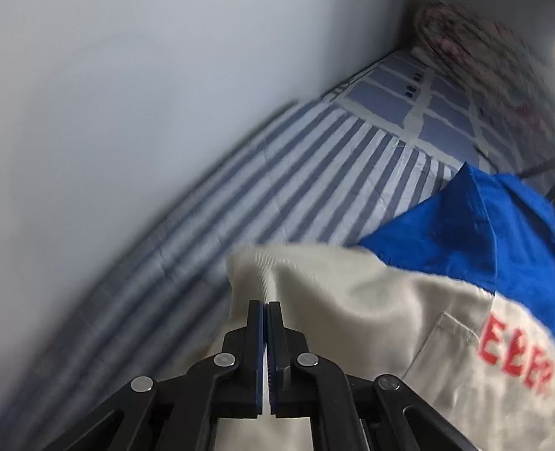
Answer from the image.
<question>Distance of the spot at pixel x=114, y=172 from the lens?</question>
<answer>137 millimeters.</answer>
<question>Distance of the spot at pixel x=383, y=137 from the lens?</question>
<answer>296 millimeters.</answer>
<question>Distance of the spot at pixel x=106, y=334 from the lens?</question>
<answer>156 millimeters.</answer>
<question>Distance of the spot at pixel x=131, y=218 from the lens?</question>
<answer>173 millimeters.</answer>
